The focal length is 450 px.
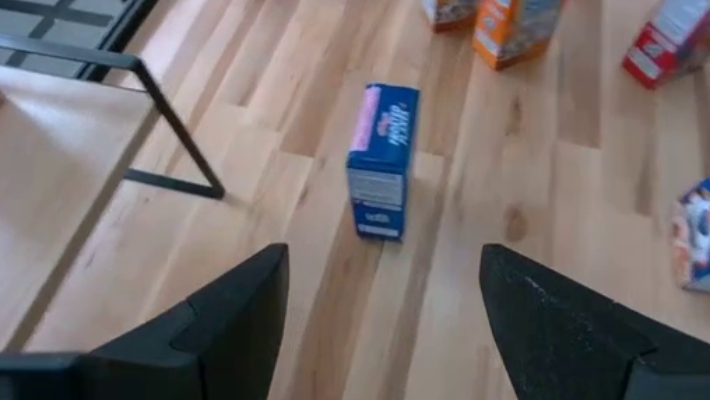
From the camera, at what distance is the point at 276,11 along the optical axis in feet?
1.816

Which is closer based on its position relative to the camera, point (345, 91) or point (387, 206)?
point (387, 206)

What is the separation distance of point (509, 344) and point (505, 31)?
16.22 inches

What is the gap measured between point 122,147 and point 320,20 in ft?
1.089

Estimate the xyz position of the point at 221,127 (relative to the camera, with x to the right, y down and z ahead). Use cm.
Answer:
(-14.1, -7.6, 47.4)

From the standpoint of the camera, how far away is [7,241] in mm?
259

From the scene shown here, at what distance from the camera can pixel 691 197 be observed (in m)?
0.365

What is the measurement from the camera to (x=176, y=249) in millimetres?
412

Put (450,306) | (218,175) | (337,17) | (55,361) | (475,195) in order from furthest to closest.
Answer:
(337,17)
(218,175)
(475,195)
(450,306)
(55,361)

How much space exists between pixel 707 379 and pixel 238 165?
0.434m

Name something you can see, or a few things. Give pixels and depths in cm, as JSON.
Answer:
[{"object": "upright blue box", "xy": [382, 182], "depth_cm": 31.0}]

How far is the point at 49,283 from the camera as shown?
24.9 cm

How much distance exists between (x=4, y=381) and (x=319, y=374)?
0.342 m

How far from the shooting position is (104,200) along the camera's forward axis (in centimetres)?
27.6

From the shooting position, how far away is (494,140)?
1.461 ft

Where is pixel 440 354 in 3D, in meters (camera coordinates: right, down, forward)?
(0.067, 0.120, 0.357)

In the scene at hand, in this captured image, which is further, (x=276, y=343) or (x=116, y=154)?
(x=116, y=154)

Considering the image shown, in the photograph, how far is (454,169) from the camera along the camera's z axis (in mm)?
433
